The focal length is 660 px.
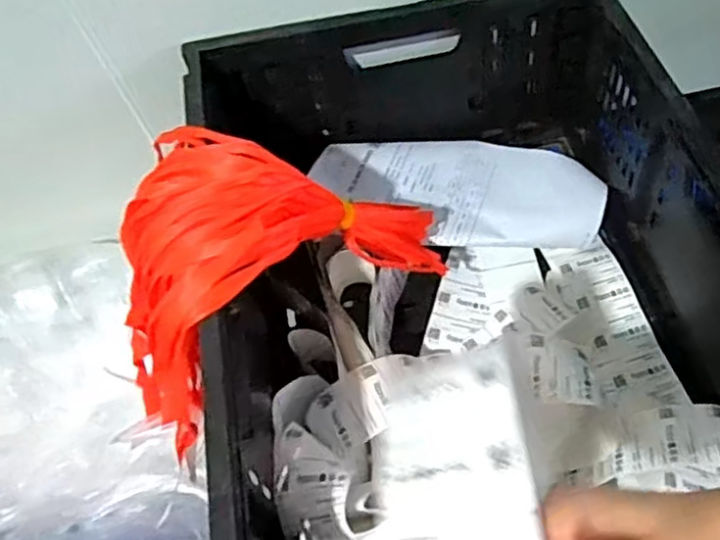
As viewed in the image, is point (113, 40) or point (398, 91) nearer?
point (113, 40)

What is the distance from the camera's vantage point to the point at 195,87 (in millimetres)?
567

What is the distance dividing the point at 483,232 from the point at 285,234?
0.239 meters

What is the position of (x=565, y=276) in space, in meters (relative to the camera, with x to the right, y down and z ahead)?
(0.214, 0.007, 0.657)

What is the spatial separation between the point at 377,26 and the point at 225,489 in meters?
0.443

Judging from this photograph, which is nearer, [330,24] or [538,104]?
[330,24]

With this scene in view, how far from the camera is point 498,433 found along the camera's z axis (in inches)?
11.10

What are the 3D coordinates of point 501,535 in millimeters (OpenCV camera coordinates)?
(57, 104, 261)

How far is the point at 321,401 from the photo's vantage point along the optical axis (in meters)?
0.561

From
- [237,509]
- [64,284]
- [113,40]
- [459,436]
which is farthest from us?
[64,284]

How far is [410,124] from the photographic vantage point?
70.7 centimetres

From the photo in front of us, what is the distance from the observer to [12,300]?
30.79 inches

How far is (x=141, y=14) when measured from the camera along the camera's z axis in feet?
1.874

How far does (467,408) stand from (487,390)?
0.013 meters

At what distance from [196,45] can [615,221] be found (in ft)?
1.463

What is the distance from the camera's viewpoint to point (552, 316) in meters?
0.606

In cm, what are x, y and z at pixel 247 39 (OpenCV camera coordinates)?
(-10.0, -21.2, 61.0)

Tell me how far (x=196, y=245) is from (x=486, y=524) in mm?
299

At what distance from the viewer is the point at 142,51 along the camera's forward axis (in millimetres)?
592

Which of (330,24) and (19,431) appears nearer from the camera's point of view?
(330,24)

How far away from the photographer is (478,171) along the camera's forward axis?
2.283ft

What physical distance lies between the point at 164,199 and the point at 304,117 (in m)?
0.230

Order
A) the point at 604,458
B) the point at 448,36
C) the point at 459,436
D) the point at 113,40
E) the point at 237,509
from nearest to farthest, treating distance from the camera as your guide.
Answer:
the point at 459,436
the point at 237,509
the point at 604,458
the point at 113,40
the point at 448,36
